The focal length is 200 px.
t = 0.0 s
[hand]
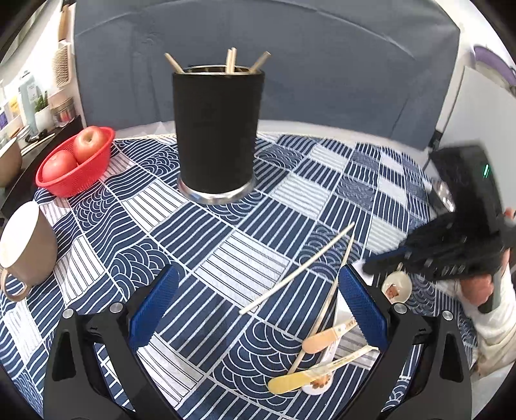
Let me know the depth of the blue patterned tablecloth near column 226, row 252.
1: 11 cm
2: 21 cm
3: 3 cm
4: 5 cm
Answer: 2
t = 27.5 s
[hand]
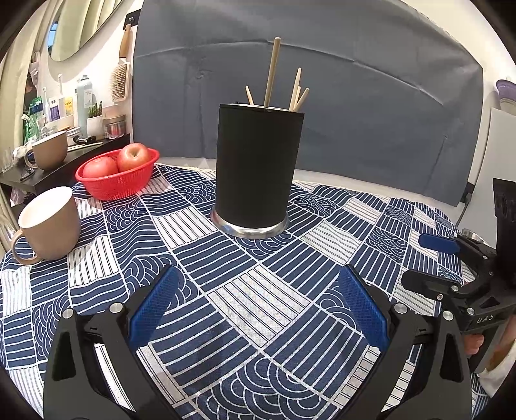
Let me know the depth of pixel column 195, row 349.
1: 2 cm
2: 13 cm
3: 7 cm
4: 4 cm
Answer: 2
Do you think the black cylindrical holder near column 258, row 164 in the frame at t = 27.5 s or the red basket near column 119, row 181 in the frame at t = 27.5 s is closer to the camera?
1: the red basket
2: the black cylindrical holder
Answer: 2
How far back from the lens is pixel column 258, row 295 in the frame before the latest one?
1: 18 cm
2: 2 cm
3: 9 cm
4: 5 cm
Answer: 1
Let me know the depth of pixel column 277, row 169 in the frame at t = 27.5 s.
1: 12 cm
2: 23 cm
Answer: 2
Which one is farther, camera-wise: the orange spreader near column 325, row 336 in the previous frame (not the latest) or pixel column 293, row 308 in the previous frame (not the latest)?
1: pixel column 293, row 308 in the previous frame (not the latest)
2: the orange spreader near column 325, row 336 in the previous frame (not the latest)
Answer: 1
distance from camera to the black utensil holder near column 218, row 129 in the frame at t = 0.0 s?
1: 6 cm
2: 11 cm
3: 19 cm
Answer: 3
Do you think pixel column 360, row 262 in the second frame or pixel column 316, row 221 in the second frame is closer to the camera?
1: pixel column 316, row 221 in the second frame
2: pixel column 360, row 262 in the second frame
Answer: 2
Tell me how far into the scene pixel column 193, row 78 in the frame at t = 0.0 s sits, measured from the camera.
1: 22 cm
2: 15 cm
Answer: 2
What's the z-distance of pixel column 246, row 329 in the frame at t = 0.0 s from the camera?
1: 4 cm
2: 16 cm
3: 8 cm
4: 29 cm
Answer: 2
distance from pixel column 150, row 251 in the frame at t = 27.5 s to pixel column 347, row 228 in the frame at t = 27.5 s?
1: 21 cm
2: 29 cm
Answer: 2
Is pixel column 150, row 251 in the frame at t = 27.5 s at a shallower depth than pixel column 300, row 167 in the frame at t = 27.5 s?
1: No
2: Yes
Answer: 2
